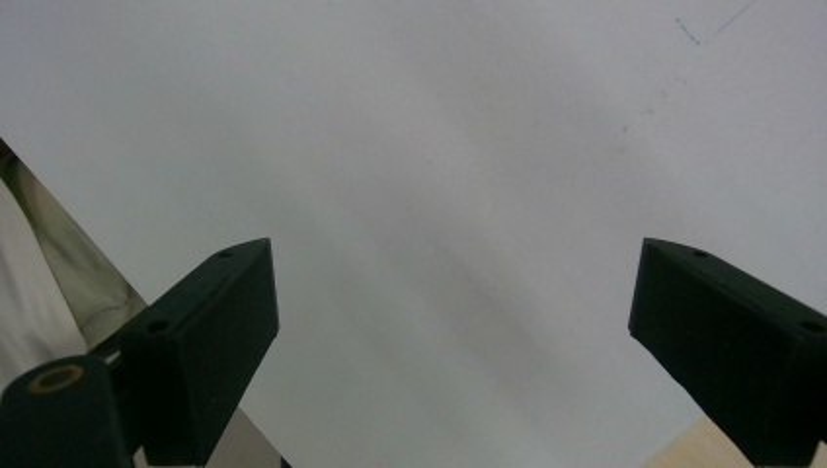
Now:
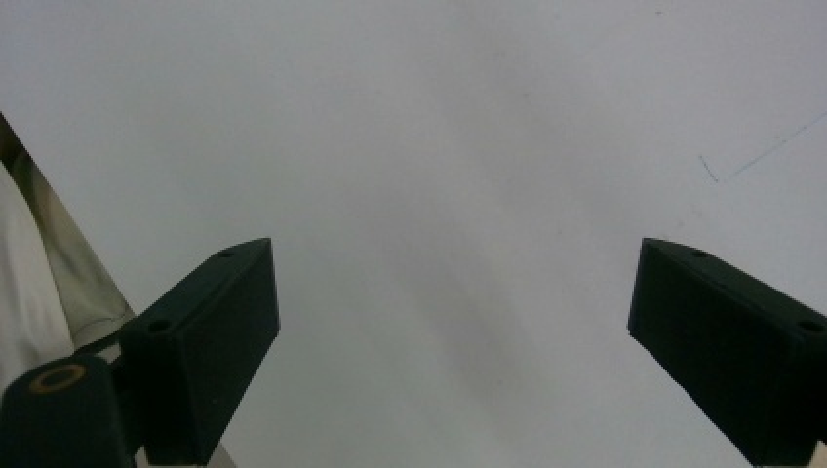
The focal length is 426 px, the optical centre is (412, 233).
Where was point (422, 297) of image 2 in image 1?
[406, 208]
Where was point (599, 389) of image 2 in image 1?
[603, 277]
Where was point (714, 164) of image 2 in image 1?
[694, 26]
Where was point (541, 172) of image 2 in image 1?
[511, 61]
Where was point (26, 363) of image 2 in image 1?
[37, 357]
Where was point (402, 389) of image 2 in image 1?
[399, 304]
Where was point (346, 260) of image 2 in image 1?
[323, 181]
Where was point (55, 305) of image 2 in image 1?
[57, 297]
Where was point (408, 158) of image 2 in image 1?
[372, 68]
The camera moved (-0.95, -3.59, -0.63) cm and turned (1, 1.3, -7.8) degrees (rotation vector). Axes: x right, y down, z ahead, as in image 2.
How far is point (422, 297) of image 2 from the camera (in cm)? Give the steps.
Match in image 1: (406, 208)
Lens distortion: small
With the camera's turn undone = (406, 208) rotated by (-1, -1.3, 7.8) degrees = (399, 214)
Shift in y = 214 - 297 = -83 px
Pixels from centre = 214 - 233 = -19 px
Depth = (focal length · move down - pixels from centre · move ahead) / shift = (426 · (-3.59) - (-19) · (-0.63)) / (-83) = (-1529.34 - 11.97) / (-83) = -1541.31 / (-83) = 18.6 cm
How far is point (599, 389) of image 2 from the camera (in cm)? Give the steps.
Match in image 1: (603, 277)
Lens distortion: small
With the camera's turn undone = (603, 277) rotated by (-1, -1.3, 7.8) degrees = (584, 309)
Shift in y = 309 - 389 = -80 px
Pixels from centre = 309 - 233 = 76 px
Depth = (focal length · move down - pixels from centre · move ahead) / shift = (426 · (-3.59) - 76 · (-0.63)) / (-80) = (-1529.34 - (-47.88)) / (-80) = -1481.46 / (-80) = 18.5 cm
